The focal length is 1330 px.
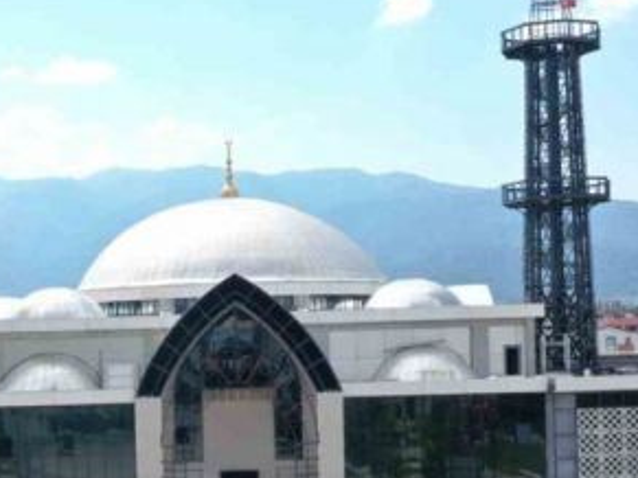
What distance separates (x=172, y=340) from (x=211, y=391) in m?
2.82

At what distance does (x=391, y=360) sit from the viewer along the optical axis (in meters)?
48.7

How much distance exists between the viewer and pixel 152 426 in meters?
44.6

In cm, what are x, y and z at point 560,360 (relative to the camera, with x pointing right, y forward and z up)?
(1094, 6122, -556)

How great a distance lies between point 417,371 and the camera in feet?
153

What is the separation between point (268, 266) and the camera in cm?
5542

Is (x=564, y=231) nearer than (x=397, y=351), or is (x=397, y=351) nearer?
(x=397, y=351)

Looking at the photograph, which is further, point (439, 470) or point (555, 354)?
point (555, 354)

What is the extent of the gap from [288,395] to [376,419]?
337 cm

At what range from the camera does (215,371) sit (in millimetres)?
46491

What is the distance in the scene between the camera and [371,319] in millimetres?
49529

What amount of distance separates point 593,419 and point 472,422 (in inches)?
162

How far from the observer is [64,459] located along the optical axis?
45.1 m

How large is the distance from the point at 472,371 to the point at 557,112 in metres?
18.1

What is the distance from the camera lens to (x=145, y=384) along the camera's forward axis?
147 ft

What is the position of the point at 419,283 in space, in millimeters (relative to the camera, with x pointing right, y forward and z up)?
(4056, 54031, -1830)

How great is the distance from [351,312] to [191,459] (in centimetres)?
817

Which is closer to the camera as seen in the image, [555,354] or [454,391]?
[454,391]

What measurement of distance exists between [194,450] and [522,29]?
89.9ft

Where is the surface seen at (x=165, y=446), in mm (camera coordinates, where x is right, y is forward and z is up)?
(-5422, 46494, -7332)

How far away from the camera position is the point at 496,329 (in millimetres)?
50424
